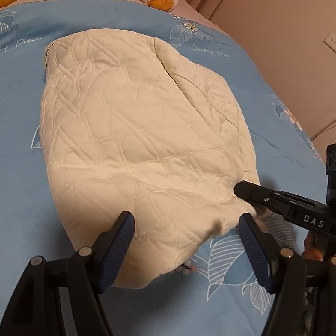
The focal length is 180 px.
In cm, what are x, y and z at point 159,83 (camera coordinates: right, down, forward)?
(-1.0, -8.5, 17.4)

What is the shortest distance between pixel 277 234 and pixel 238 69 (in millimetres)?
520

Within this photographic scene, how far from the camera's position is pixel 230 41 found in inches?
21.95

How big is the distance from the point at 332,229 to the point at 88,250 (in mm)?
175

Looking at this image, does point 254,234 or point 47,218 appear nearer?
point 254,234

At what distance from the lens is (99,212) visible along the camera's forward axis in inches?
4.39

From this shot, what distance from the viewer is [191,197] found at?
0.152 m

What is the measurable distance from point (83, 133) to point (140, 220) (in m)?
0.076

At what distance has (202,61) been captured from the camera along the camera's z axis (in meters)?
0.441

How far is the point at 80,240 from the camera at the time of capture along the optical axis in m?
0.106

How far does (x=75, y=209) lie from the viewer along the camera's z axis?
0.109 metres

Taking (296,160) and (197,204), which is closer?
(197,204)

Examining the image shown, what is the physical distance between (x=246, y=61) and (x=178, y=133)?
2.034ft

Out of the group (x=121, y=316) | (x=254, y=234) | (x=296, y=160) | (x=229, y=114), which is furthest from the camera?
(x=296, y=160)

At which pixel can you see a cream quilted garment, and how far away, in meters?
(141,140), 0.136 meters

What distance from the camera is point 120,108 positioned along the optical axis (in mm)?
138

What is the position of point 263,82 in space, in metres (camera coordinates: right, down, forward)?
(0.343, -0.323, 0.566)

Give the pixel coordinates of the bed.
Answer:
(84, 15)

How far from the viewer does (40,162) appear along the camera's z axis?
156 millimetres
